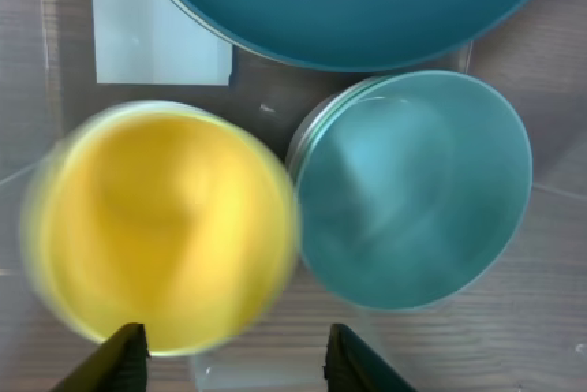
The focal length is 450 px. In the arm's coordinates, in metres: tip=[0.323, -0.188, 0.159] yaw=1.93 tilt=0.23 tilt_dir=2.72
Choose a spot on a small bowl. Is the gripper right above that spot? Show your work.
Small bowl: pixel (131, 269)
Where the gripper would land: (207, 235)
Offset right in the picture: about -0.026 m
Offset up in the picture: about -0.010 m
Picture right, in the arm's axes = (cos(yaw), sin(yaw)) = (cos(1.93), sin(1.93)) = (-0.352, 0.936)
Picture up, in the arm's axes = (-sin(yaw), cos(yaw)) = (-0.936, -0.352)
Move = offset right * picture right + offset up * picture up = -0.026 * (-0.352, 0.936) + (-0.010) * (-0.936, -0.352) = (0.019, -0.021) m
New position = tip + move = (0.323, -0.188) + (0.019, -0.021) = (0.342, -0.209) m
Length of the move = sqrt(0.019^2 + (-0.021)^2) = 0.028 m
Lined up (within 0.02 m)? 0.028 >= 0.02, so no
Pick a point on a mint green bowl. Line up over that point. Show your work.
Mint green bowl: pixel (412, 161)
Where the gripper would land: (207, 235)
Offset right in the picture: about 0.131 m
Offset up in the picture: about 0.001 m
Picture right, in the arm's axes = (cos(yaw), sin(yaw)) = (cos(1.93), sin(1.93)) = (-0.352, 0.936)
Picture up, in the arm's axes = (-sin(yaw), cos(yaw)) = (-0.936, -0.352)
Move = offset right * picture right + offset up * picture up = 0.131 * (-0.352, 0.936) + 0.001 * (-0.936, -0.352) = (-0.047, 0.122) m
New position = tip + move = (0.323, -0.188) + (-0.047, 0.122) = (0.276, -0.066) m
Length of the move = sqrt((-0.047)^2 + 0.122^2) = 0.131 m
Lined up before the move (within 0.02 m)? 0.131 >= 0.02, so no
